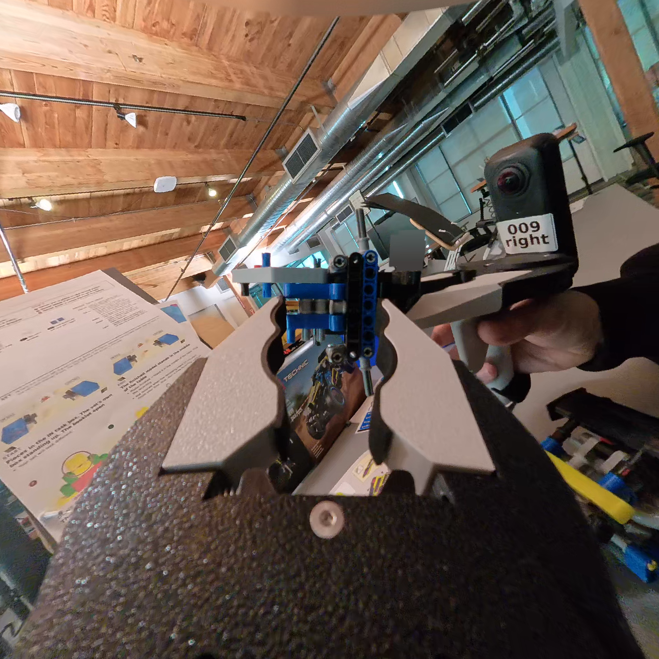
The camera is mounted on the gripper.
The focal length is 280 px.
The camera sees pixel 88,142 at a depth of 281.0 centimeters.
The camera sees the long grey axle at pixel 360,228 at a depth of 15.0 centimeters.
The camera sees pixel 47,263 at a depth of 418.7 centimeters.
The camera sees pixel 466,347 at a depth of 16.7 centimeters.
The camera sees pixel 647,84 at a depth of 249.3 centimeters.
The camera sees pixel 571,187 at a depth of 434.7 centimeters.
